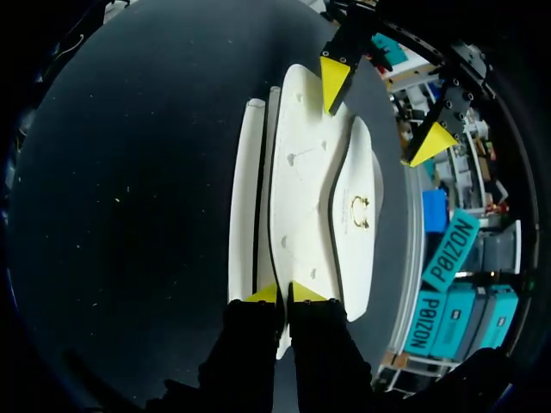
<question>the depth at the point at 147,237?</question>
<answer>9.1 cm</answer>
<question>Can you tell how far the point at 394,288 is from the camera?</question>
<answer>34.0 cm</answer>
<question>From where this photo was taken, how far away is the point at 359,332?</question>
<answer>23.9 cm</answer>
